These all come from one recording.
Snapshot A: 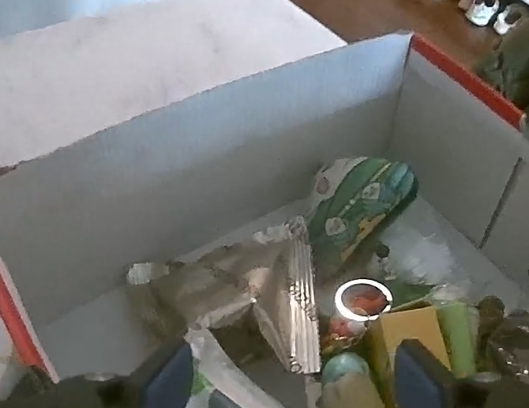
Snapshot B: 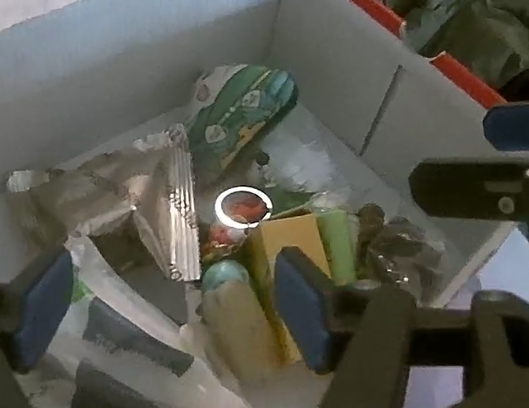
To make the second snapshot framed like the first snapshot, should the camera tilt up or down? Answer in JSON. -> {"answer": "up"}
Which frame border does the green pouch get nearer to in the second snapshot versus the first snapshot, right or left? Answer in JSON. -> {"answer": "left"}
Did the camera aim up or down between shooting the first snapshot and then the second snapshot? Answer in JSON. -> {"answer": "down"}
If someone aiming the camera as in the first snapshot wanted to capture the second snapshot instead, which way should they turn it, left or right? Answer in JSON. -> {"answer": "right"}
